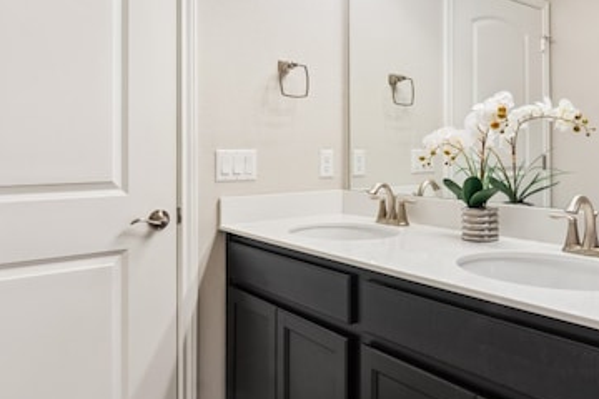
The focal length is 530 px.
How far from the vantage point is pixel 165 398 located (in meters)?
1.91

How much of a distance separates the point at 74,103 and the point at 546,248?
145 centimetres

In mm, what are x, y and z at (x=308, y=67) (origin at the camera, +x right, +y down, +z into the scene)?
(44, -539, 2135)

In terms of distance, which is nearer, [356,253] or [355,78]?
[356,253]

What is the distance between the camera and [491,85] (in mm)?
1697

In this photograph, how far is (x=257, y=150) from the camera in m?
2.03

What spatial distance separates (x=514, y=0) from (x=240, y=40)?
981mm

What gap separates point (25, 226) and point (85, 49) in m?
0.55

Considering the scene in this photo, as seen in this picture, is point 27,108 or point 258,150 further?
point 258,150

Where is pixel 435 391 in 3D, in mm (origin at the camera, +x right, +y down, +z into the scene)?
(297, 414, 1138)

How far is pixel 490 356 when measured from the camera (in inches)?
39.7

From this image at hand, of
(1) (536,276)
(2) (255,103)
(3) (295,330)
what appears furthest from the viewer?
(2) (255,103)

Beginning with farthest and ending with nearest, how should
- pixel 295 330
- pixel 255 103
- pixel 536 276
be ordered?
pixel 255 103, pixel 295 330, pixel 536 276

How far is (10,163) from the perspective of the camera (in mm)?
1630

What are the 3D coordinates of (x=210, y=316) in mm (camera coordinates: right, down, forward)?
(-302, 413, 1994)

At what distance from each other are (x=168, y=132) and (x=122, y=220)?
319mm

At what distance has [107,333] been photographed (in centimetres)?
180

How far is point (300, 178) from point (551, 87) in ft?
3.37

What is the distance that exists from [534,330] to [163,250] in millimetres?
1283

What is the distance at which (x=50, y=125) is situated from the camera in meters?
1.67

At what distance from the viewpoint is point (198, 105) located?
6.21 feet

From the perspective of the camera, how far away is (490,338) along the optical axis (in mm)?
1007

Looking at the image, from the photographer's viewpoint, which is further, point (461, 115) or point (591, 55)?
point (461, 115)
